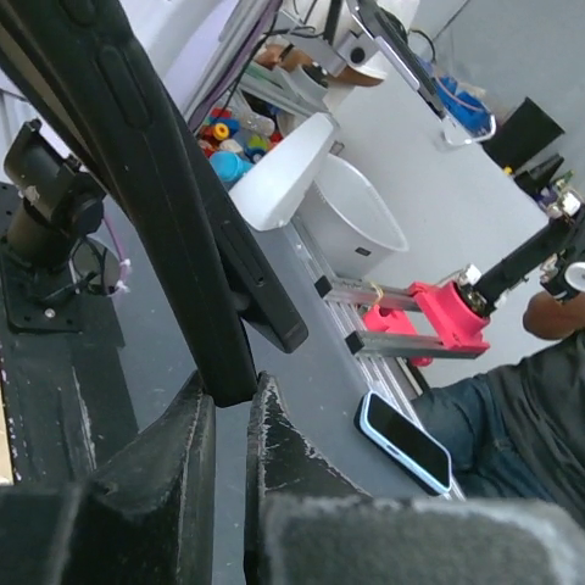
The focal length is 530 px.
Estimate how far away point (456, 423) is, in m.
1.028
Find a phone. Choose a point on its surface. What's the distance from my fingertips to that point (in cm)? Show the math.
Where the fingertips would meet: pixel (233, 383), depth ≈ 14.8 cm
Phone: pixel (384, 425), depth ≈ 69.9 cm
Ahead = object depth - fingertip depth = 69.9 - 14.8 = 55.1 cm
Right of the fingertips ≈ 17.2 cm
Down from the fingertips ≈ 14.8 cm
Total distance = √(ahead² + right² + down²) = √(55.1² + 17.2² + 14.8²) = 59.6 cm
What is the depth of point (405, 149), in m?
2.765
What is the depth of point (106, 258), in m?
0.591
